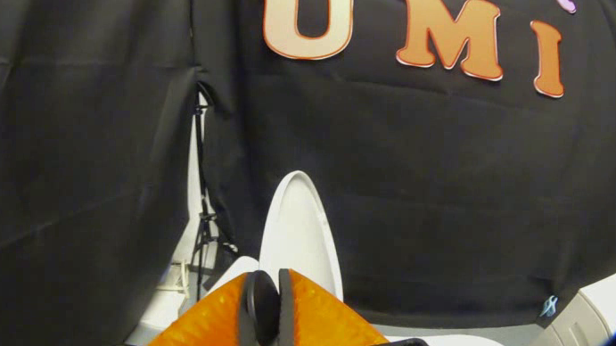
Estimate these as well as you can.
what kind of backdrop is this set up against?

hanging black fabric, like a booth

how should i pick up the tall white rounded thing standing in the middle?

close the gripper gently on its thin side edges and lift it slowly so it doesn't tip or slip.

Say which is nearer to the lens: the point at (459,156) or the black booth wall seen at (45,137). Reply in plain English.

Going with the black booth wall seen at (45,137).

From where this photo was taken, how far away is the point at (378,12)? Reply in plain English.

That's 76.9 centimeters.

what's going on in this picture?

an orange and black gripper points toward a tall white oval-shaped object, with black cloth hung behind it and big orange letters stuck up high.

